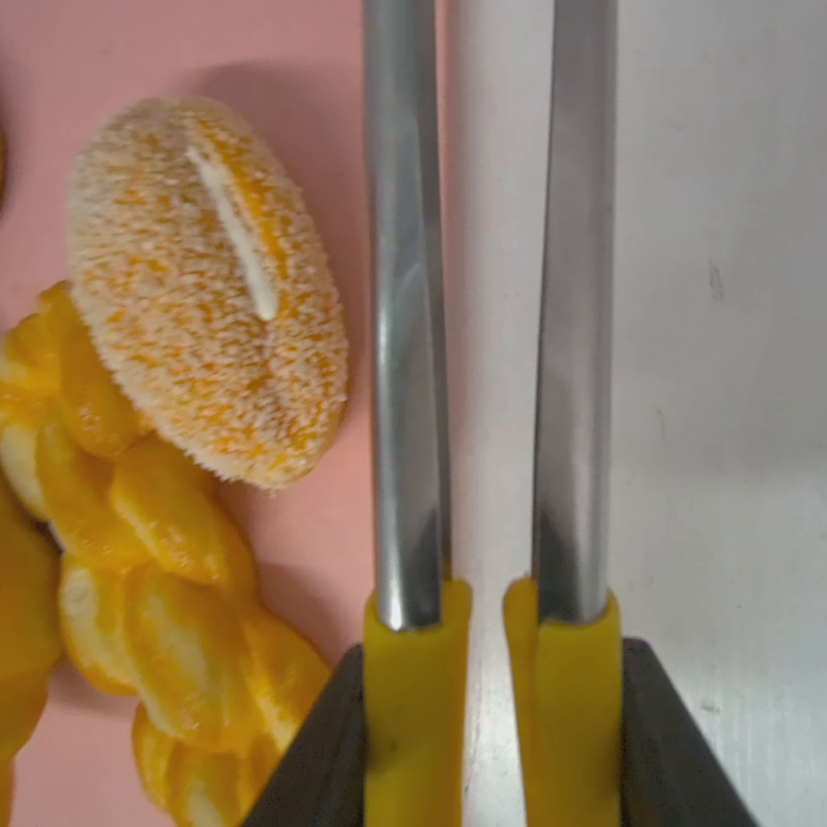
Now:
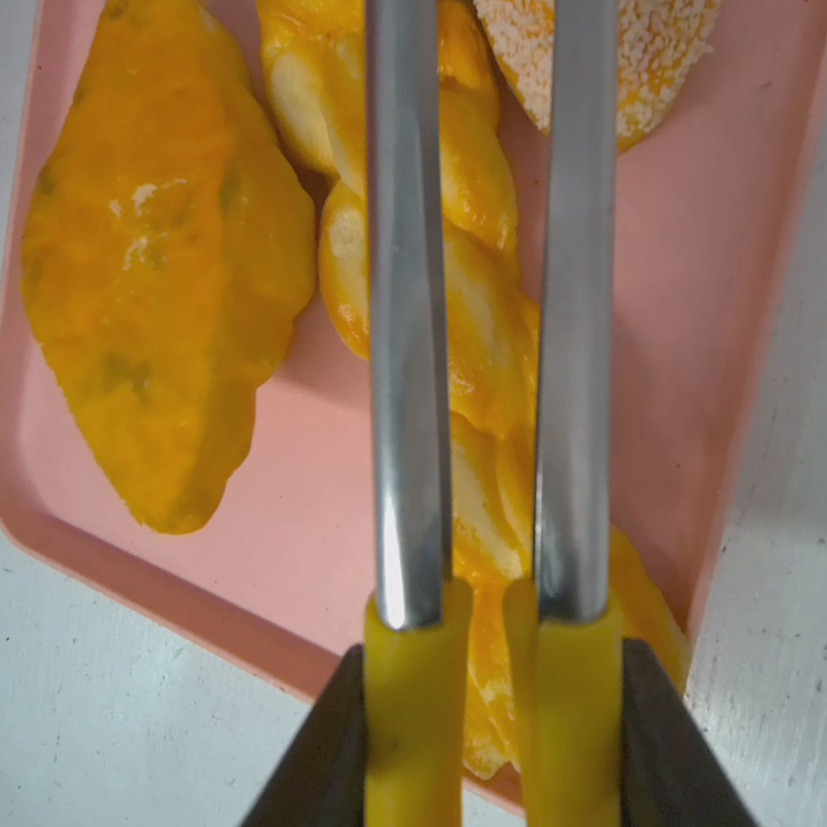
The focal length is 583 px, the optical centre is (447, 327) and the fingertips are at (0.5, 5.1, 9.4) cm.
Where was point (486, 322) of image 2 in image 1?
[199, 666]
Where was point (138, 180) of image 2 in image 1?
out of view
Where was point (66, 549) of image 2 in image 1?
out of view
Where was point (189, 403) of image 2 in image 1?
out of view
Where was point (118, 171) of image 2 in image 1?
out of view
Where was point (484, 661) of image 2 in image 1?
out of view
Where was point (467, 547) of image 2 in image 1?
out of view
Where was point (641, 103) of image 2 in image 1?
[292, 458]
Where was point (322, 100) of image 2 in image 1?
[38, 475]
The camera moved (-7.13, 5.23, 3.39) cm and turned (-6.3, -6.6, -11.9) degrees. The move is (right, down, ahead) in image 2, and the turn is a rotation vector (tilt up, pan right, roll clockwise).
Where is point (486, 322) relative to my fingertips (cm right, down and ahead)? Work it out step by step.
Same point in image 1: (199, 666)
Lens distortion: small
With the camera's turn undone = (199, 666) rotated by (6.3, 6.6, 11.9) degrees = (233, 527)
Parallax in x = 233 - 486 = -253 px
Pixels from centre = 233 - 447 = -214 px
Depth = (focal length * move right - pixels from centre * move ahead) / parallax = (583 * (-7.13) - (-214) * 3.39) / (-253) = (-4156.79 - (-725.46)) / (-253) = -3431.33 / (-253) = 13.6 cm
Right of the camera = (x - centre x) * depth / focal length = (486 - 447) * 13.6 / 583 = 0.9 cm
Down from the camera = (y - centre y) * depth / focal length = (322 - 327) * 13.6 / 583 = -0.1 cm
Offset = (right, down, depth) - fingertips = (0.9, -0.1, 13.6) - (0.5, 5.1, 9.4) = (0.4, -5.2, 4.2) cm
Between the fingers? no
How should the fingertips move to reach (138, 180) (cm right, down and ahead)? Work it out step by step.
Same point in image 1: out of view, so can't triangulate
Depth: about 14.8 cm
Right of the camera: about -7.9 cm
Down from the camera: about -3.5 cm
Offset = (right, down, depth) - fingertips = (-7.9, -3.5, 14.8) - (0.5, 5.1, 9.4) = (-8.4, -8.6, 5.4) cm
Between the fingers? no
